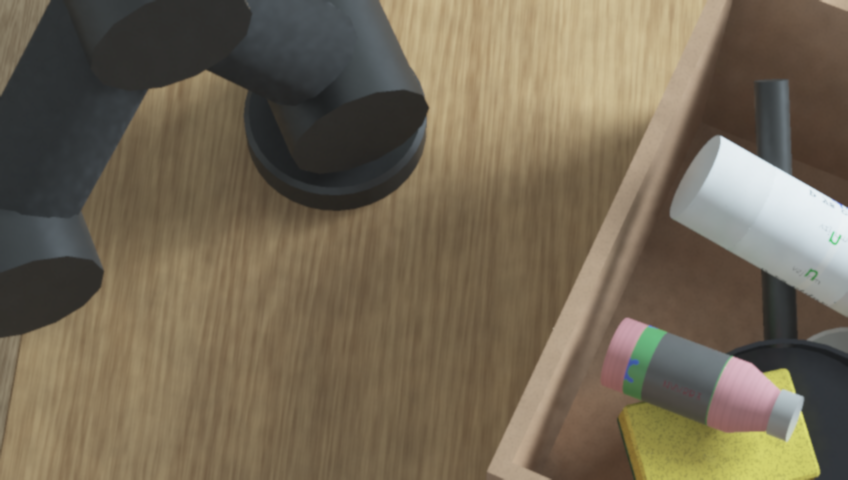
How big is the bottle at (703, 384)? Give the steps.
Actual span ≈ 12.4 cm
Edge pixels: (608, 349), (797, 420)
Apparent span = sqrt((797 - 608)^2 + (420 - 349)^2) = 202 px
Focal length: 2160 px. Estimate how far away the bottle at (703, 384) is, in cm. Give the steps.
Depth = focal length * actual span / apparent span = 2160 * 12.4 / 202 = 132.6 cm
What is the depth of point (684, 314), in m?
1.57
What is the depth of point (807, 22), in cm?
145.3
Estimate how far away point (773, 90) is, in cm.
137.5
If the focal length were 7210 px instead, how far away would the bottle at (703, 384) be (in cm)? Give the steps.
Depth = focal length * actual span / apparent span = 7210 * 12.4 / 202 = 442.6 cm
